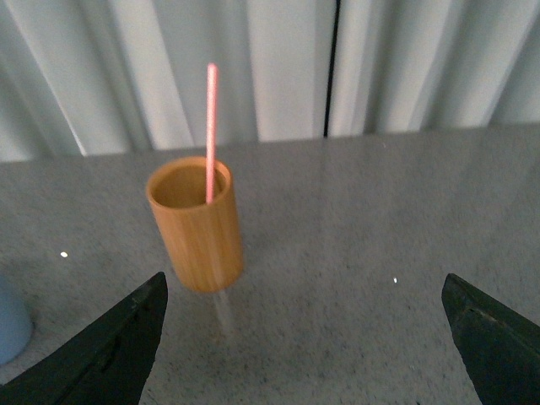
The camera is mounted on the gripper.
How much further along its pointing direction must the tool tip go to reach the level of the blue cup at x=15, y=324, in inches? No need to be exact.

6 in from the fingertips.

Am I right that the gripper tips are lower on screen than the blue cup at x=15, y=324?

No.

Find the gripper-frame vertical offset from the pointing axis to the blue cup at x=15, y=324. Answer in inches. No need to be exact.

Move the gripper 7 in down.

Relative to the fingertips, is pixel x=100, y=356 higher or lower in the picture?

Pixel x=100, y=356 is lower in the picture.

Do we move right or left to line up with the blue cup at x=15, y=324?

I'm going with left.

